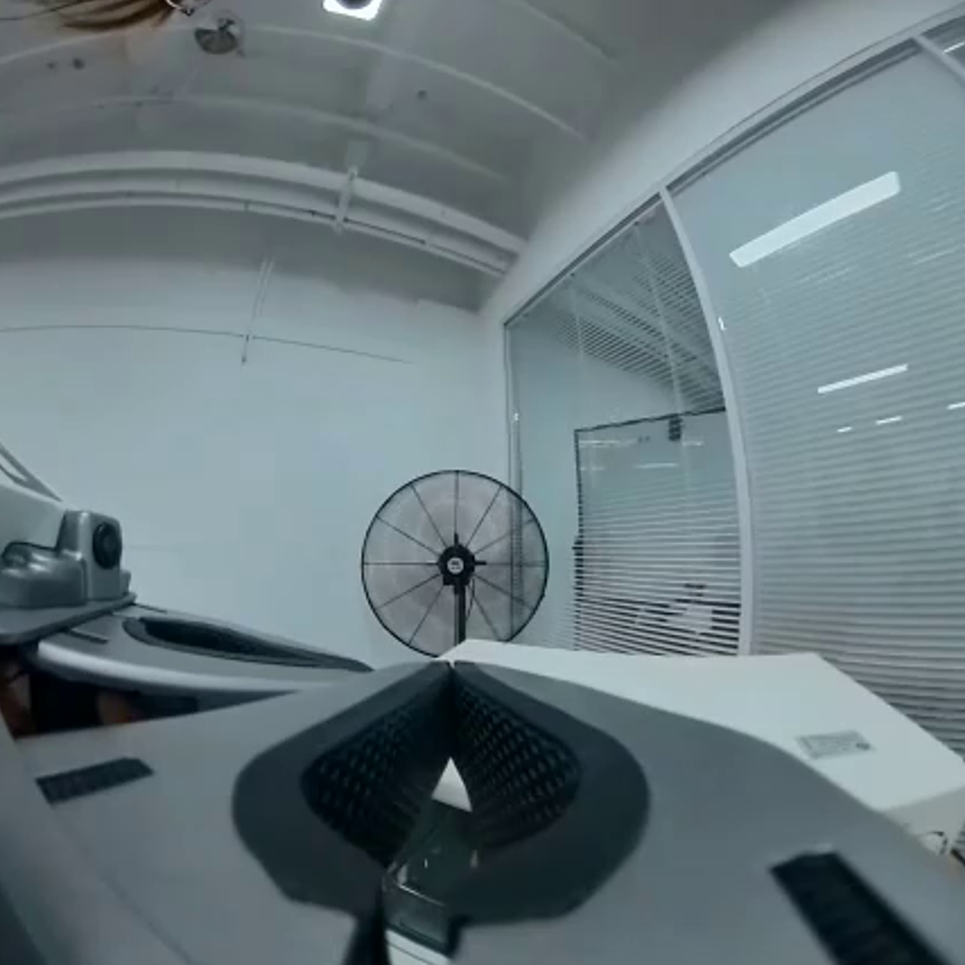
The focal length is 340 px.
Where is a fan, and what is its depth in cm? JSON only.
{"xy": [453, 557], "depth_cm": 141.9}
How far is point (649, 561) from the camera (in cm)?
102.6
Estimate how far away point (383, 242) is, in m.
1.89
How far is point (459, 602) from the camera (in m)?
1.39
